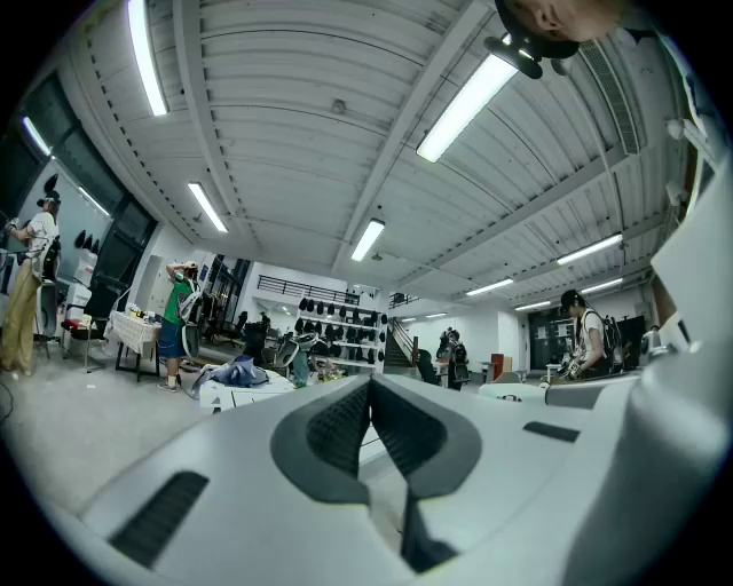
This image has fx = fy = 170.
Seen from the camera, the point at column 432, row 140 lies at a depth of 3.2 ft.
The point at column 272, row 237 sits 10.0 ft from the camera.
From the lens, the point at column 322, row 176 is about 5.7 ft away.
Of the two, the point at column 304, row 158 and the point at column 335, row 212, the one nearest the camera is the point at column 304, row 158.
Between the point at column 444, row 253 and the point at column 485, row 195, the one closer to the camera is the point at column 485, row 195.
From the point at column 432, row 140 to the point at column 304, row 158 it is 4.2 ft.
